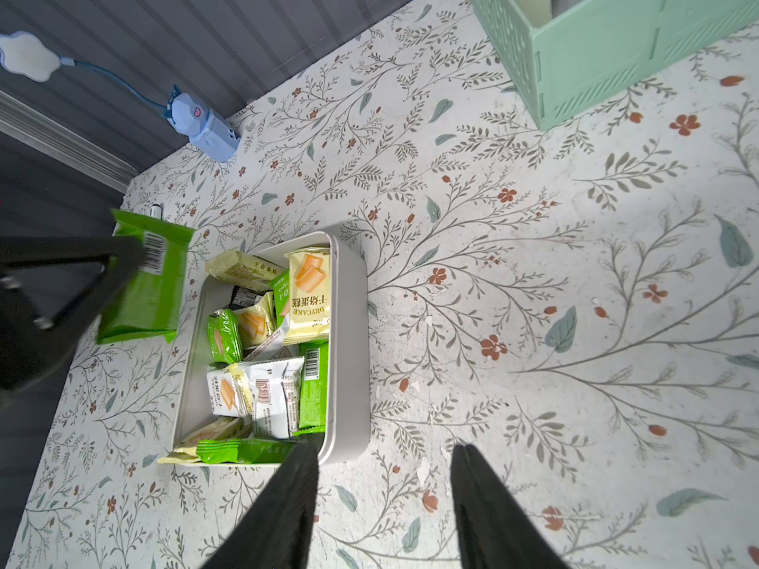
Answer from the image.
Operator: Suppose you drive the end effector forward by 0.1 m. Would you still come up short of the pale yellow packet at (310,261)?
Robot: yes
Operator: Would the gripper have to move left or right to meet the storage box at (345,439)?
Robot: left
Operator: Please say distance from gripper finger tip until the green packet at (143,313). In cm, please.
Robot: 21.5 cm
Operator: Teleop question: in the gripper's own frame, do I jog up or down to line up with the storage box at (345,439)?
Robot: down
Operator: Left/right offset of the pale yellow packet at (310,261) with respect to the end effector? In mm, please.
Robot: left 72 mm
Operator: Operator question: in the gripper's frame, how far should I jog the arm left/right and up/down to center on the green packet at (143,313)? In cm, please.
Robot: left 17.2 cm, down 3.2 cm
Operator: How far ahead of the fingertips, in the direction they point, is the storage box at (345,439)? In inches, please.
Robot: 4.1 in
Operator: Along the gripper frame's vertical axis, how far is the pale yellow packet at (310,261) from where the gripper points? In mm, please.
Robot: down 30 mm
